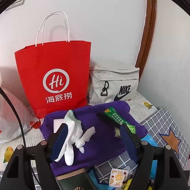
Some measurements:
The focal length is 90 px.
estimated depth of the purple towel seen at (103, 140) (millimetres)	282
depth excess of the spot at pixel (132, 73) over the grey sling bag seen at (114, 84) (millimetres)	72
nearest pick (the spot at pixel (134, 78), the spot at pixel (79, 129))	spot at pixel (79, 129)
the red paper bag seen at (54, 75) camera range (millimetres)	244
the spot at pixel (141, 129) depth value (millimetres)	294
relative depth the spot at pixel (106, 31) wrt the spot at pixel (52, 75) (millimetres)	137
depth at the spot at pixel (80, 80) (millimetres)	298
